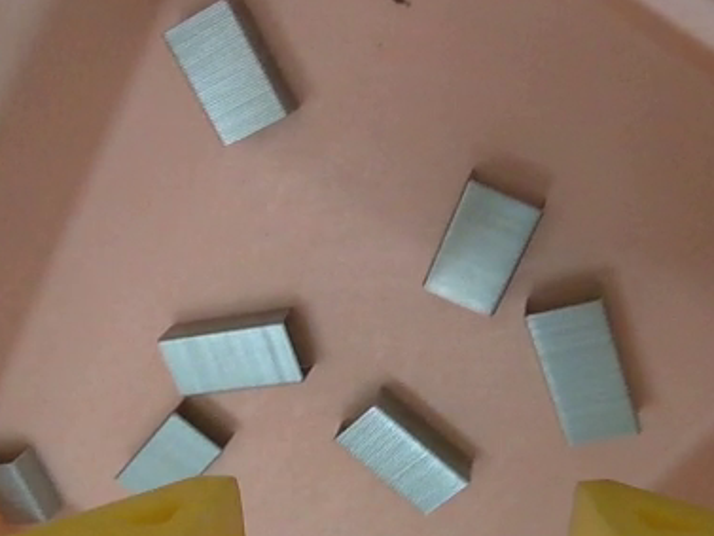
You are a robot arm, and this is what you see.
From the lens, pixel column 163, row 364 is about 0.147 m away.
Along the camera's viewing axis, the pink tray seen at column 646, row 57 is 0.100 m out.
In this photo, of pixel column 88, row 500 and pixel column 116, row 305, the one closer to the camera is pixel column 116, row 305.
The camera's distance to pixel column 205, row 283 comes out to 0.136 m.
The actual distance between pixel column 372, row 249 and the pink tray seen at column 646, row 57 is close to 0.052 m.
A straight line from pixel column 205, row 283 to pixel column 163, row 364 would be 0.022 m long.
The segment joining pixel column 538, row 269 and pixel column 178, row 103 has a length of 0.064 m.
The distance from the camera to pixel column 178, row 103 is 0.122 m.
